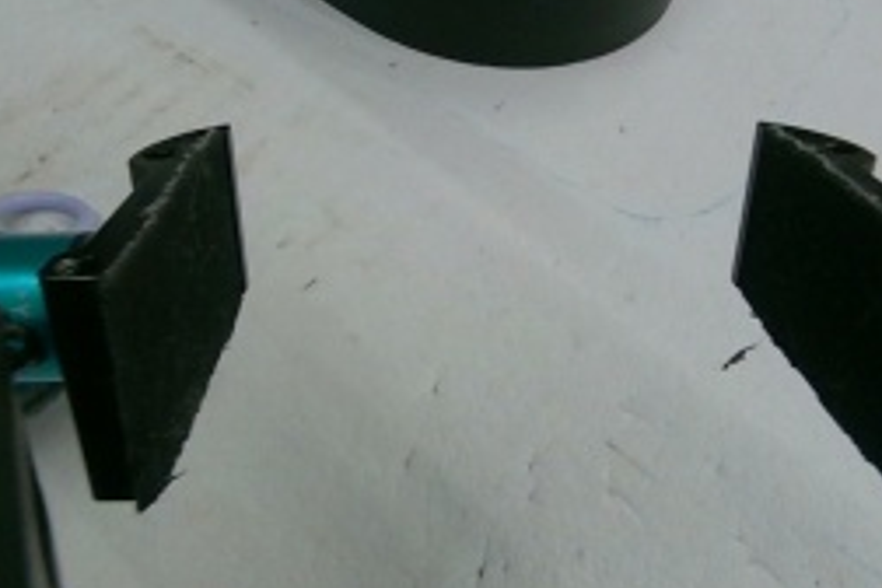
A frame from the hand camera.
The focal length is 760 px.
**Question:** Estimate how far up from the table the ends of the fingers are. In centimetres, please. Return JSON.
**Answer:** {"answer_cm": 7.6}

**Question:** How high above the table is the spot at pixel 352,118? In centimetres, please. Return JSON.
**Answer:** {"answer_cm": 0.0}

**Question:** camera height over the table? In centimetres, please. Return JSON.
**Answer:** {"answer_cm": 16.7}

